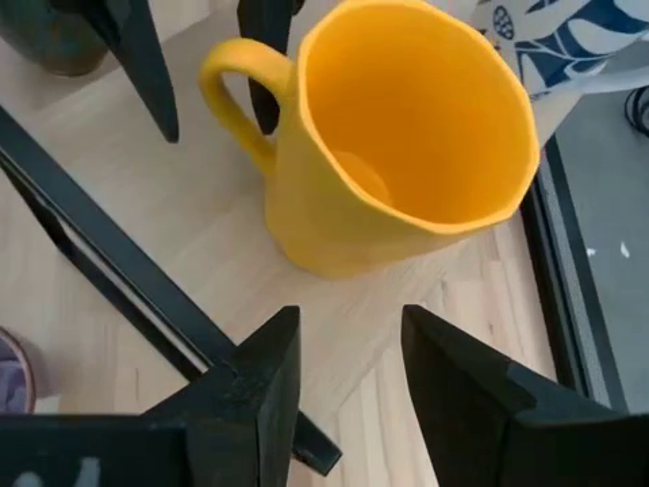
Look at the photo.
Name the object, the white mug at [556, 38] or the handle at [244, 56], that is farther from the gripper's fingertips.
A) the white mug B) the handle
A)
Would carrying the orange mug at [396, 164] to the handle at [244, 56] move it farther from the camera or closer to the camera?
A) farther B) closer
B)
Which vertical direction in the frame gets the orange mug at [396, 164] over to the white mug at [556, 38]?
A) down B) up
B)
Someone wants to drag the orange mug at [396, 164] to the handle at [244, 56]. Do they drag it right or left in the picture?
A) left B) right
A)
